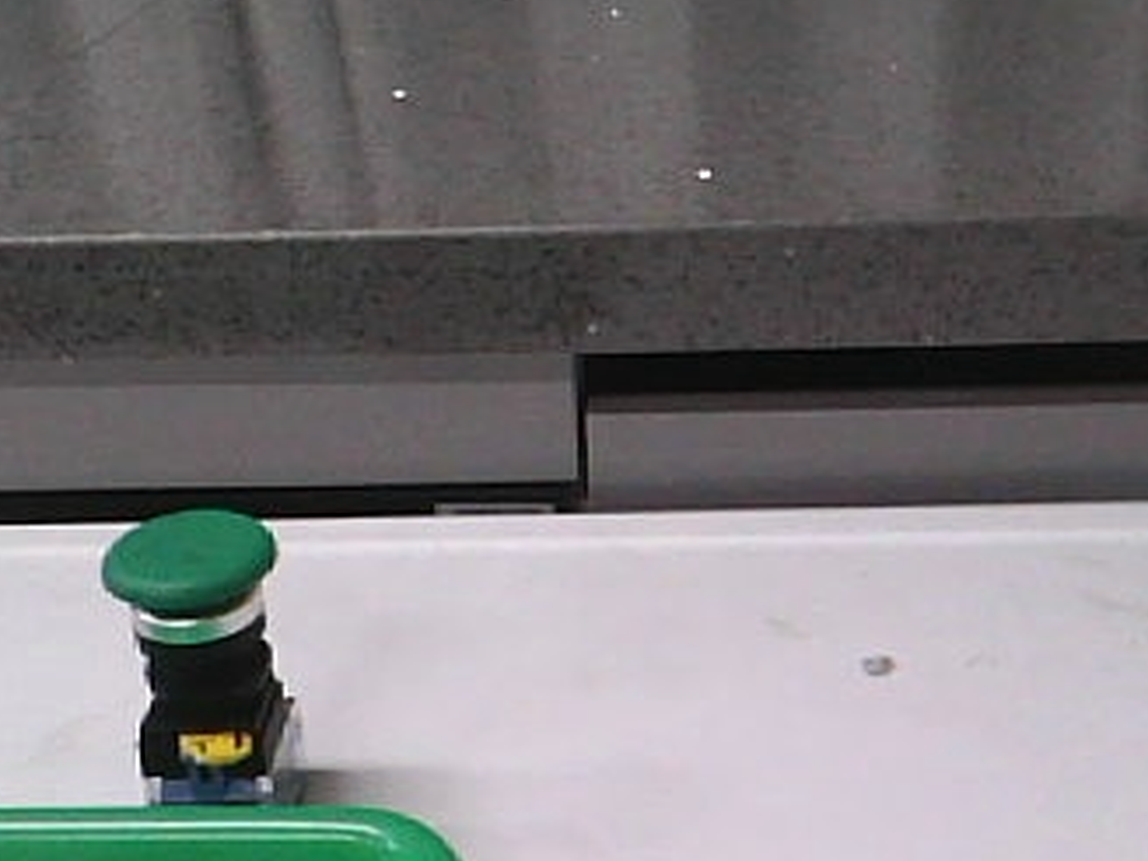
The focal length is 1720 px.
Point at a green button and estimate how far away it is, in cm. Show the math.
Position in the image: (187, 561)
Edges: (102, 574), (276, 552)
Apparent size = √((276 − 102)² + (574 − 552)²) = 175 px
True size ≈ 3.7 cm
Distance from the camera = focal length × true size / apparent size = 1720 × 3.7 / 175 = 36.4 cm
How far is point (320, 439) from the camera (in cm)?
55.3
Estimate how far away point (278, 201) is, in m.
0.534
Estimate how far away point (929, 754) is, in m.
0.431
